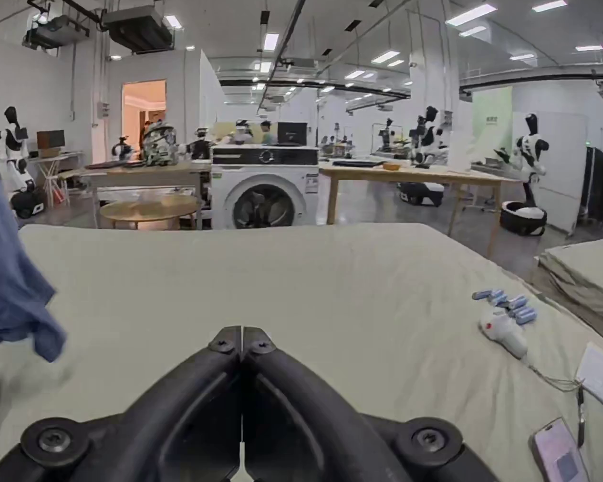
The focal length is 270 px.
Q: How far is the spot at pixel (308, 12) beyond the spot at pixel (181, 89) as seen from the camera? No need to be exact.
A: Roughly 1.4 meters.
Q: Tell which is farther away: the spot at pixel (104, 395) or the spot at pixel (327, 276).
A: The spot at pixel (327, 276) is deeper.
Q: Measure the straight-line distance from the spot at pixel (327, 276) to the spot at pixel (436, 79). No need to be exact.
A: About 7.0 meters, straight-line.
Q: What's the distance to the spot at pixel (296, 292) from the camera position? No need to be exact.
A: Maybe 0.6 meters.
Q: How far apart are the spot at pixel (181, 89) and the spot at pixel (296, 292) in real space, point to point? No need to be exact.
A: Just about 6.3 meters.
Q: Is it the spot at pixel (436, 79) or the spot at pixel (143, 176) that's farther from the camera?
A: the spot at pixel (436, 79)
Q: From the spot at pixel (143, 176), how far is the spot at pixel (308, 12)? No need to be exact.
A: I get 8.5 meters.
